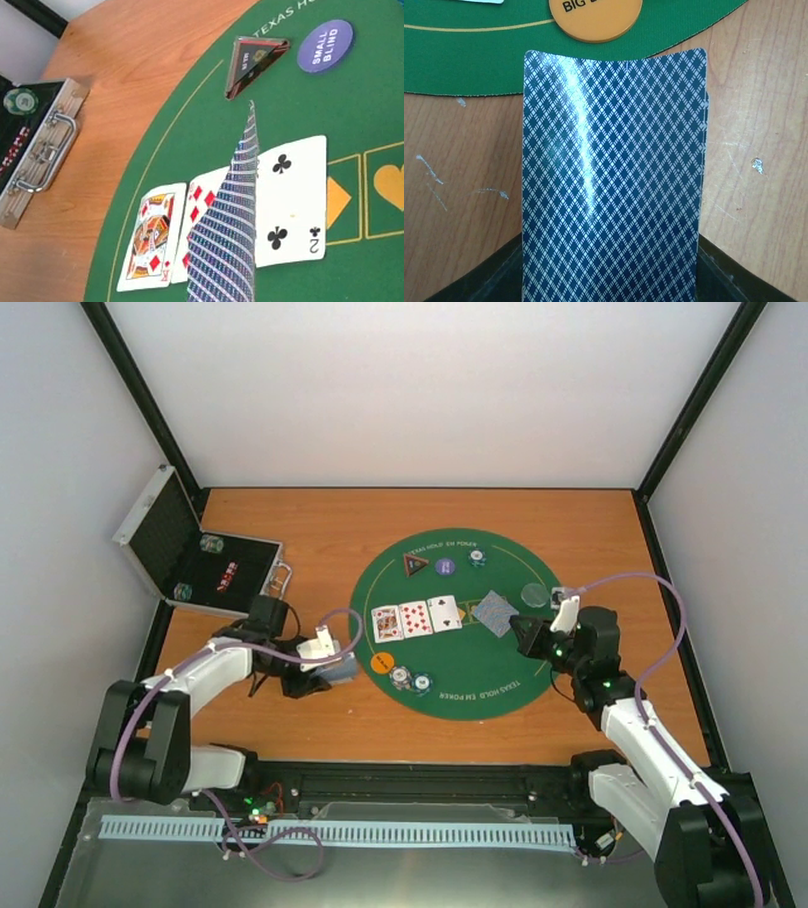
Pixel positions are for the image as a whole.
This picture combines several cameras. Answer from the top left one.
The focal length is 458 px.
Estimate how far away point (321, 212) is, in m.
0.271
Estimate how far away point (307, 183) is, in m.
0.288
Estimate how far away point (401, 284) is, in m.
0.223
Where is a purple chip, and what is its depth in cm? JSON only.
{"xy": [324, 45], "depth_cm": 33.6}
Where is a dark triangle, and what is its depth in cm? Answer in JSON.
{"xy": [255, 65], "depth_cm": 37.2}
